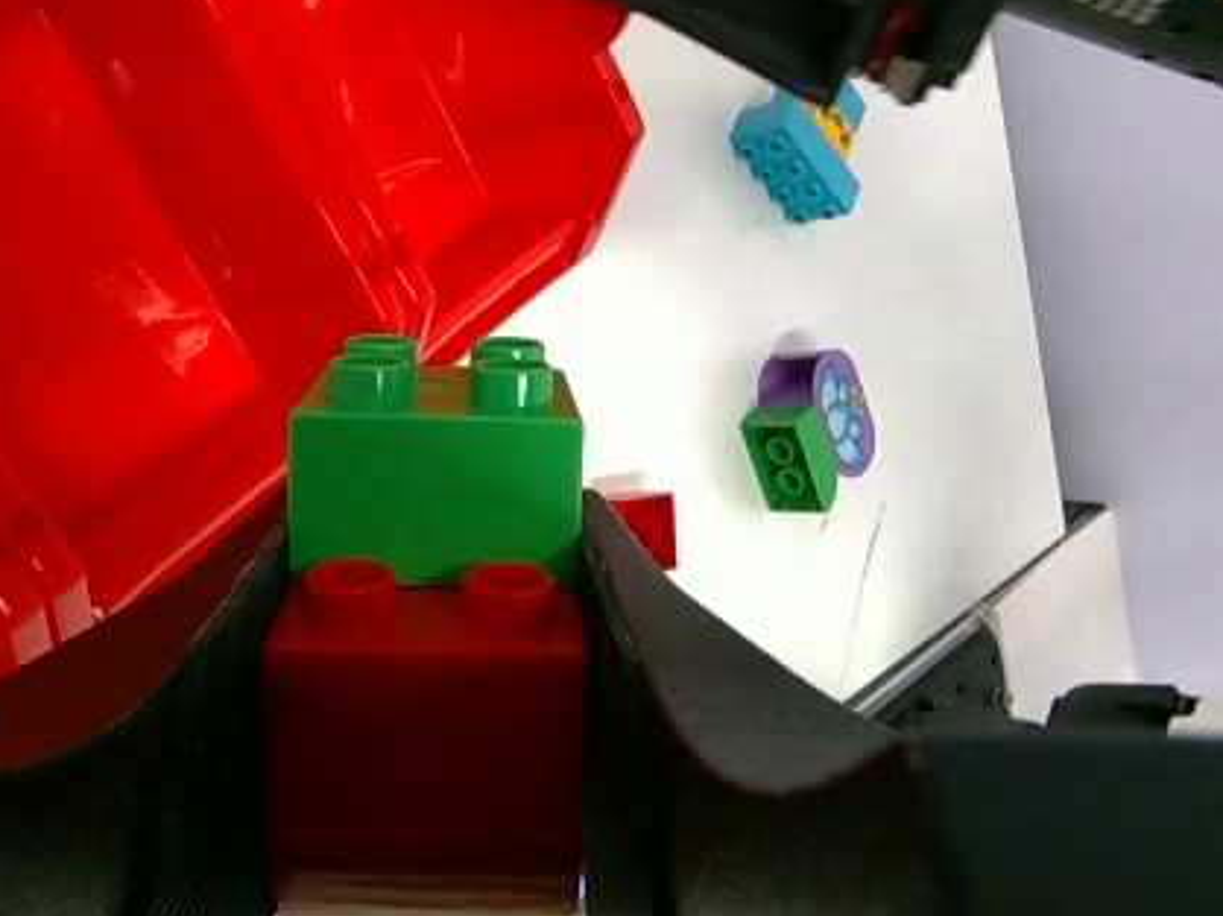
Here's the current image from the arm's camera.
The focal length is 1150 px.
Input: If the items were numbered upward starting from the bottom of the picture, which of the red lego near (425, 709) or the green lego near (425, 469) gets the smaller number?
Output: The red lego
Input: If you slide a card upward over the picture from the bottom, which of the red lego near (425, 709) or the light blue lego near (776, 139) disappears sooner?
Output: The red lego
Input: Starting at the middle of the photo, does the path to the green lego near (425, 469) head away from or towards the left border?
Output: Towards
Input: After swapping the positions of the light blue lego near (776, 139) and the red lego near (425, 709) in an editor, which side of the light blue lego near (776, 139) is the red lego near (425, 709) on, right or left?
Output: Right
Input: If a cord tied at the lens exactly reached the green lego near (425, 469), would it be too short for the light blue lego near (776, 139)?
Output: Yes
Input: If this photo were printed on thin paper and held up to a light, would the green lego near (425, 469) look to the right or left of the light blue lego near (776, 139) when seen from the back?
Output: Right
